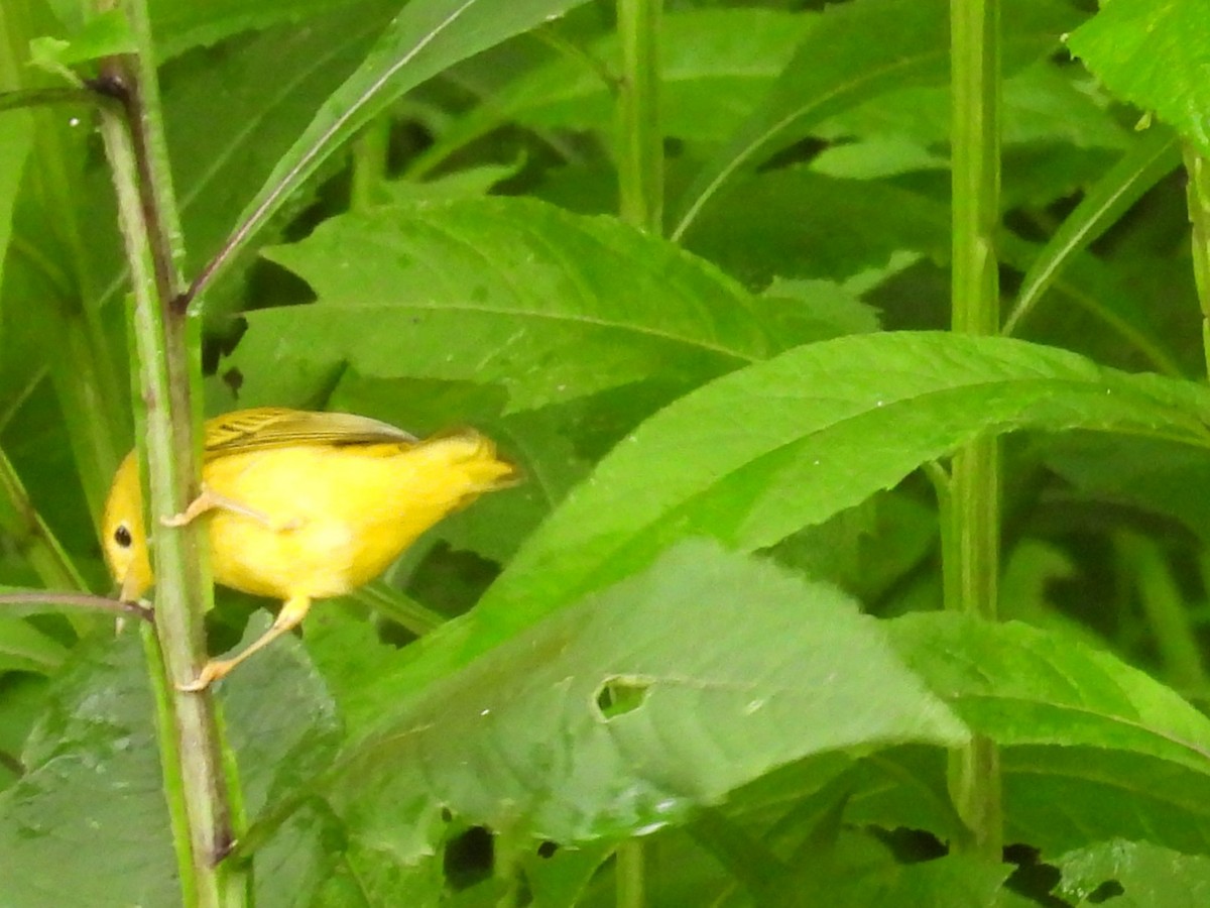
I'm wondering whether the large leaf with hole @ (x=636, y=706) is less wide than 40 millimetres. no
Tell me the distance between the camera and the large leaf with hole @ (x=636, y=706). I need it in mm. Its depth is about 563 millimetres.
